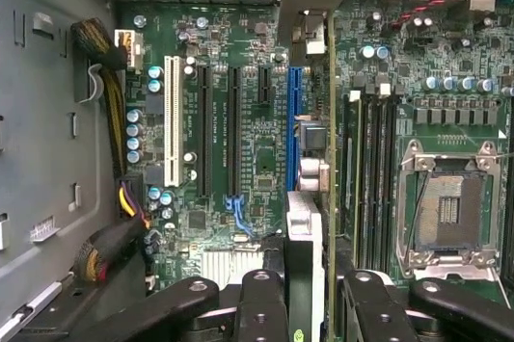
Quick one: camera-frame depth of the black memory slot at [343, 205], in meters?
0.271
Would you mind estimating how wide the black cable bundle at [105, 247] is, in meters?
0.018
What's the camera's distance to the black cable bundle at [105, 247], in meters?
0.197
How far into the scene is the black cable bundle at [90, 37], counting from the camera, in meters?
0.188
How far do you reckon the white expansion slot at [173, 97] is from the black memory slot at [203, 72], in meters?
0.026
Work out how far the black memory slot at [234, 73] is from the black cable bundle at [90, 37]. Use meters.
0.094
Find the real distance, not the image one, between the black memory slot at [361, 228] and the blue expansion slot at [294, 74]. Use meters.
0.120
